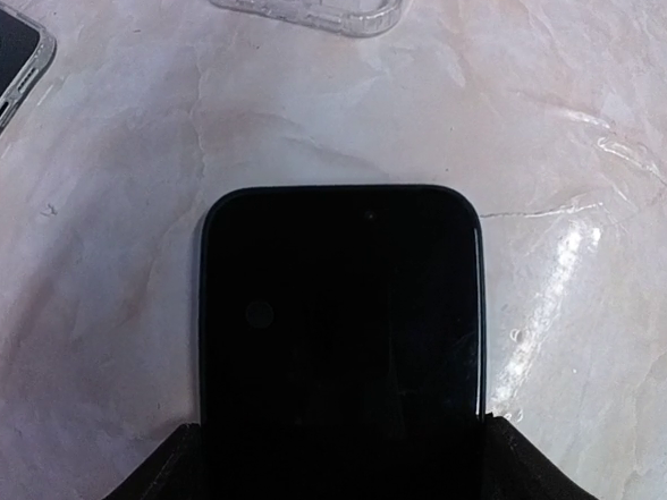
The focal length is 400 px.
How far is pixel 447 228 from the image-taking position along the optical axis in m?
0.098

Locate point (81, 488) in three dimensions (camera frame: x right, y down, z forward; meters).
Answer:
(-0.081, 0.077, 0.095)

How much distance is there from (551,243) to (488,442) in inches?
2.32

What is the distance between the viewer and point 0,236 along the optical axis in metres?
0.112

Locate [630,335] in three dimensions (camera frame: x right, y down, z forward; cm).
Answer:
(9.2, 2.7, 9.9)

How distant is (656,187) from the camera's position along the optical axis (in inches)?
4.23

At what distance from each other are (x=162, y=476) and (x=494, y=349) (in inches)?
3.44

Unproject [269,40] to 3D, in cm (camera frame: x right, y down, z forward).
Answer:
(-2.2, -7.0, 12.1)

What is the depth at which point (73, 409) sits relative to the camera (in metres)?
0.100

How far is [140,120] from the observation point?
0.117 meters

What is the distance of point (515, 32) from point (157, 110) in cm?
12.8

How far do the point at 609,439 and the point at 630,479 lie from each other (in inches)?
0.79

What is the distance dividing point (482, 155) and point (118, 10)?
0.151 metres

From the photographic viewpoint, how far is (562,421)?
9.6cm

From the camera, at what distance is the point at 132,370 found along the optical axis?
0.102 meters

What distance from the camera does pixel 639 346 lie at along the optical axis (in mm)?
98

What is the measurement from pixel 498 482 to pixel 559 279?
5.9 centimetres

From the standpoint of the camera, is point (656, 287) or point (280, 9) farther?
point (280, 9)

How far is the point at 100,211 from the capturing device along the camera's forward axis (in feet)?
0.366

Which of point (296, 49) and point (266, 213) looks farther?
point (296, 49)

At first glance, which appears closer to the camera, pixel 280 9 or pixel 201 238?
pixel 201 238
